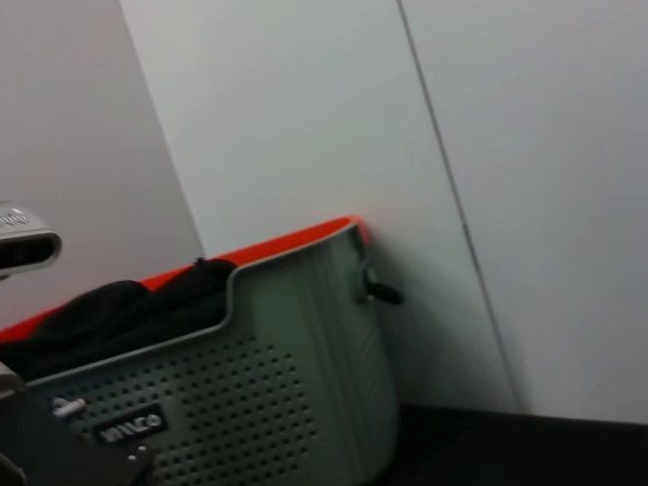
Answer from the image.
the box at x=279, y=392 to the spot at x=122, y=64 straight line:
55.2 centimetres
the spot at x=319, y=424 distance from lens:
48.0 centimetres
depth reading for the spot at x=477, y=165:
51.4 centimetres
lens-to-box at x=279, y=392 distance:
47.6 centimetres
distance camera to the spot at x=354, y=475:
48.8 centimetres
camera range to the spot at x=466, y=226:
53.9 centimetres
